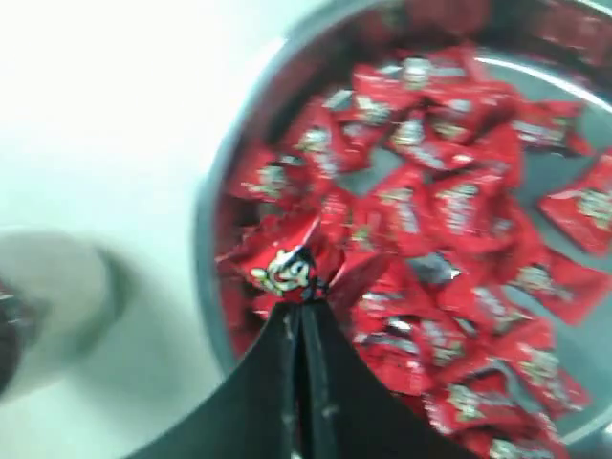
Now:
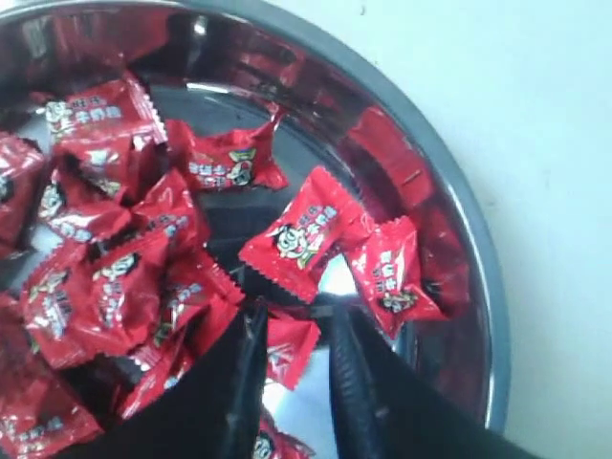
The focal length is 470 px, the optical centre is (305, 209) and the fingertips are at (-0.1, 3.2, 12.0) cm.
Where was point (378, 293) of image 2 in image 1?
out of view
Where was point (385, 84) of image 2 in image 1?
out of view
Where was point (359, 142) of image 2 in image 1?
out of view
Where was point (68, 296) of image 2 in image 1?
[417, 206]
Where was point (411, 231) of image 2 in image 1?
out of view
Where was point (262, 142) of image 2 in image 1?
[577, 114]
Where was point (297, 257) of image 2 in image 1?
[596, 216]
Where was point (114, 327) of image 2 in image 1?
[460, 234]
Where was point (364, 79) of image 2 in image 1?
out of view
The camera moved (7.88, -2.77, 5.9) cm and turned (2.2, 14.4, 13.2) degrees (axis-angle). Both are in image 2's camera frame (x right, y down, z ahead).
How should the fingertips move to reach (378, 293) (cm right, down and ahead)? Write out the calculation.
In image 1: out of view, so can't triangulate
Depth ≈ 17.2 cm
Right of the camera = (x − centre x) × depth / focal length = (378 − 305) × 17.2 / 470 = 2.7 cm
Down from the camera = (y − centre y) × depth / focal length = (293 − 209) × 17.2 / 470 = 3.1 cm
From the fingertips = (right, down, depth) − fingertips = (2.7, 3.1, 17.2) − (-0.1, 3.2, 12.0) = (2.8, -0.1, 5.2) cm
Is that point where the fingertips would close? no
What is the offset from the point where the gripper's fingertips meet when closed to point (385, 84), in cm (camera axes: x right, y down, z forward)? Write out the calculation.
In image 1: out of view, so can't triangulate
Depth ≈ 15.4 cm
Right of the camera = (x − centre x) × depth / focal length = (385 − 305) × 15.4 / 470 = 2.6 cm
Down from the camera = (y − centre y) × depth / focal length = (84 − 209) × 15.4 / 470 = -4.1 cm
From the fingertips = (right, down, depth) − fingertips = (2.6, -4.1, 15.4) − (-0.1, 3.2, 12.0) = (2.7, -7.3, 3.4) cm
Is that point where the fingertips would close? no
